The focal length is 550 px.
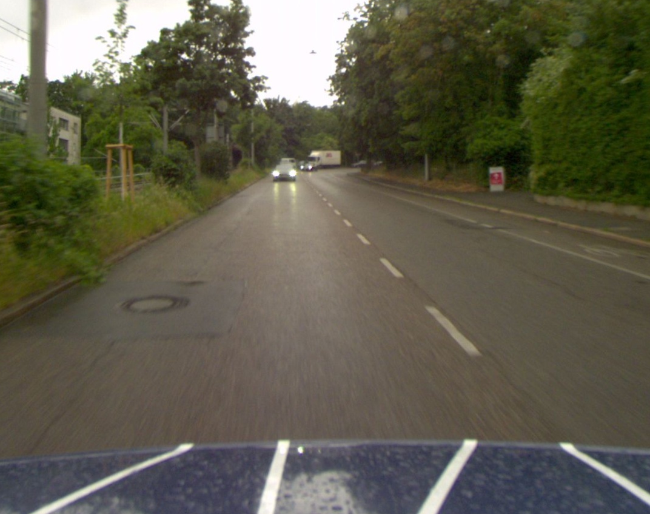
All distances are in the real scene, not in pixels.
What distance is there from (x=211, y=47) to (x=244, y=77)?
2171 mm

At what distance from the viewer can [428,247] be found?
10.7m

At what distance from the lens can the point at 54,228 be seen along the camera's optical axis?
7.26m

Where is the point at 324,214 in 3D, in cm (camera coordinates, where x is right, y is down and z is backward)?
(-12, -135, -1711)

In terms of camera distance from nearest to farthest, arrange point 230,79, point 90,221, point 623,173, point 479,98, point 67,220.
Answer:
point 67,220, point 90,221, point 623,173, point 230,79, point 479,98

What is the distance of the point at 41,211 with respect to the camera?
6778mm

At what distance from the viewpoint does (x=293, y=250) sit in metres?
10.5

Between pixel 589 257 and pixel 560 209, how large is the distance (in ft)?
26.4

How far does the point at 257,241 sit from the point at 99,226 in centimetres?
344

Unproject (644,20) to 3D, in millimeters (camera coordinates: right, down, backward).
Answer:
(7240, -5425, -12522)

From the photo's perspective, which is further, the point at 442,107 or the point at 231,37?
the point at 442,107

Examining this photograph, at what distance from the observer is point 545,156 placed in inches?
729

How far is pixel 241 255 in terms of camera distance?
400 inches

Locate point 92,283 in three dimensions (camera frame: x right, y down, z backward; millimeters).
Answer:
(-3183, 342, -7391)

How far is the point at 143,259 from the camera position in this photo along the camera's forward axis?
991 centimetres

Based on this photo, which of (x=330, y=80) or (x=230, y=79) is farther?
(x=330, y=80)

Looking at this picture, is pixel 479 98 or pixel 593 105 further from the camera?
pixel 479 98

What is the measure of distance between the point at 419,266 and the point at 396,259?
0.67 m

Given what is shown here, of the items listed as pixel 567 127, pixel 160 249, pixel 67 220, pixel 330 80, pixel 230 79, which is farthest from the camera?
pixel 330 80

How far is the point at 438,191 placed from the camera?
92.1 ft

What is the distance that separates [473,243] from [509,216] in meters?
5.66

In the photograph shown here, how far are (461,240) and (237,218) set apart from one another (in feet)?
24.7

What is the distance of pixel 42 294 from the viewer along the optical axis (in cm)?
658
